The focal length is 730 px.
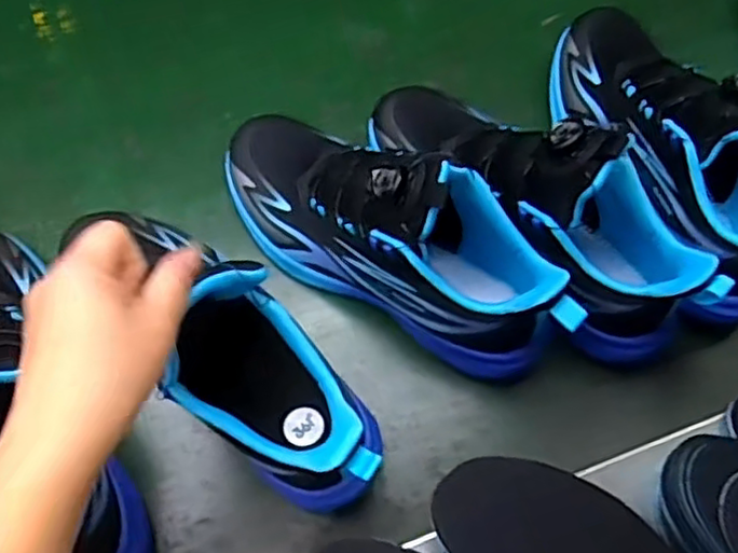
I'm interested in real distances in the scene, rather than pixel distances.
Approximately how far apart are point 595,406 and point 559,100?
25.5cm

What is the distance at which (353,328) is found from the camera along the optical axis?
0.563m

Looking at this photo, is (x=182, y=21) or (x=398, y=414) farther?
(x=182, y=21)

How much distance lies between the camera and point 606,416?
551mm

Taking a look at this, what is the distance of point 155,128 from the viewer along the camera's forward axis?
628mm

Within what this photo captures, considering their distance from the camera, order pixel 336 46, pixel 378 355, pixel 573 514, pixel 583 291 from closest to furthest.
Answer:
pixel 573 514, pixel 583 291, pixel 378 355, pixel 336 46

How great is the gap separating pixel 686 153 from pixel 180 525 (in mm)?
430

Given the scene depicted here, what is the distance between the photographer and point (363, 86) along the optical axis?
2.075 ft

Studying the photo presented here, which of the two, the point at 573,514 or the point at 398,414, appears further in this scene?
the point at 398,414

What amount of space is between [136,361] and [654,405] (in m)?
0.413

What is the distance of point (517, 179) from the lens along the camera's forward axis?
0.486m

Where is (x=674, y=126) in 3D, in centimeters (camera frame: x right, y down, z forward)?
(21.0, -10.3, 50.2)

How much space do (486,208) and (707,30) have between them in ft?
1.285

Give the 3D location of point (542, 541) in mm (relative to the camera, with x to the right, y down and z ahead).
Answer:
(105, 160, 437)

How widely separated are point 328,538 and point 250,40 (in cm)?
41.9

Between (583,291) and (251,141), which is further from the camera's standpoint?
(251,141)

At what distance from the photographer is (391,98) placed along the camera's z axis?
58.0cm

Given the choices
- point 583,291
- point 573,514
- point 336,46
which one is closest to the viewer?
point 573,514

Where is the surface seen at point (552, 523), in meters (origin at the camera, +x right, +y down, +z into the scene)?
(0.113, 0.151, 0.444)

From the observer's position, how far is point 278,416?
1.650ft

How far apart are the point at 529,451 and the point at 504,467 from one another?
0.079m

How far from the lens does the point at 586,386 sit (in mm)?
554

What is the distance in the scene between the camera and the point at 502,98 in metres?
0.632
